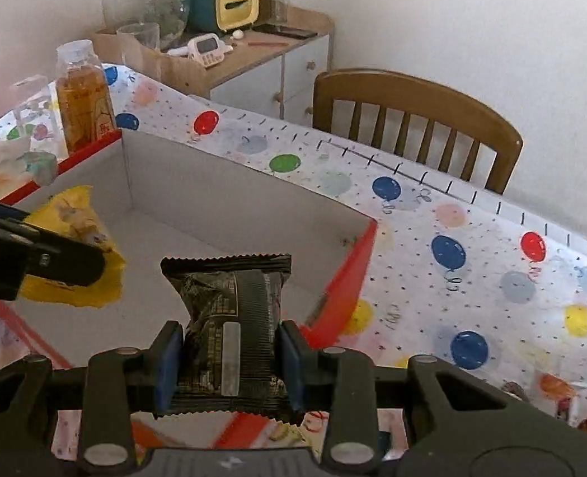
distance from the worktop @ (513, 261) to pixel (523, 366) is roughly 14.3 centimetres
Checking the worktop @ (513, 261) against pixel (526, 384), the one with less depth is pixel (526, 384).
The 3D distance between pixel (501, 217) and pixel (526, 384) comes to 24.2 centimetres.
